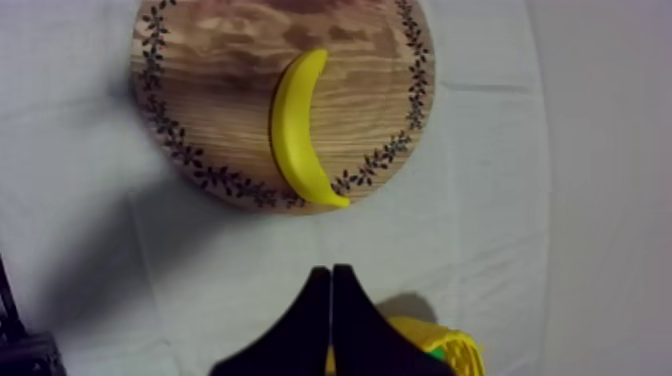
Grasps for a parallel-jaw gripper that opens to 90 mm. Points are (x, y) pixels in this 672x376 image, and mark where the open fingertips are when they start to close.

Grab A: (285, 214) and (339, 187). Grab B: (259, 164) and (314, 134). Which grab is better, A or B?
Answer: B

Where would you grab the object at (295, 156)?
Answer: [[256, 138], [311, 130]]

